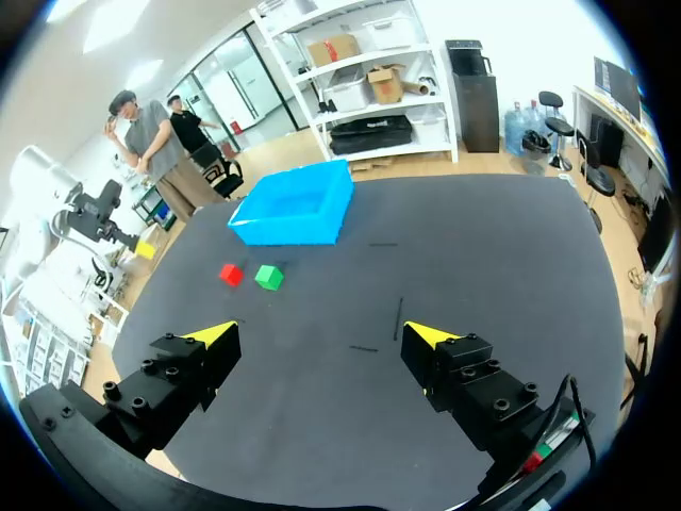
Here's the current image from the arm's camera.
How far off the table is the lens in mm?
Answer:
265 mm
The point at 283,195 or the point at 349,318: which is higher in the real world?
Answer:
The point at 283,195
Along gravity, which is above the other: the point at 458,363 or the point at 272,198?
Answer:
The point at 458,363
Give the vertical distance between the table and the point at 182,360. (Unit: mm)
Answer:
217 mm
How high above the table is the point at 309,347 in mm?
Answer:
0 mm
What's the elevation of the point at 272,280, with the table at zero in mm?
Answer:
19 mm
